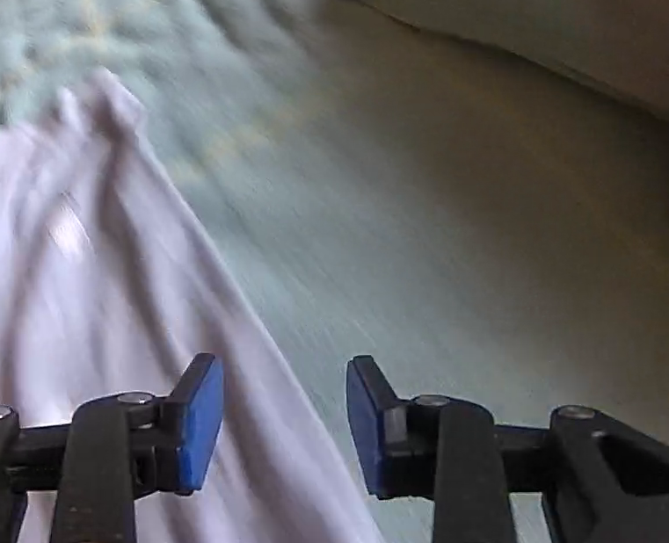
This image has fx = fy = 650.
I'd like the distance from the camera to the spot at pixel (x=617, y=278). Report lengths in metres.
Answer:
Approx. 0.205 meters
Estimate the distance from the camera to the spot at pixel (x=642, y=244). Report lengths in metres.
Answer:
Approx. 0.209 meters
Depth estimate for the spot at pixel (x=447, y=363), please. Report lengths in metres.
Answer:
Approx. 0.204 meters
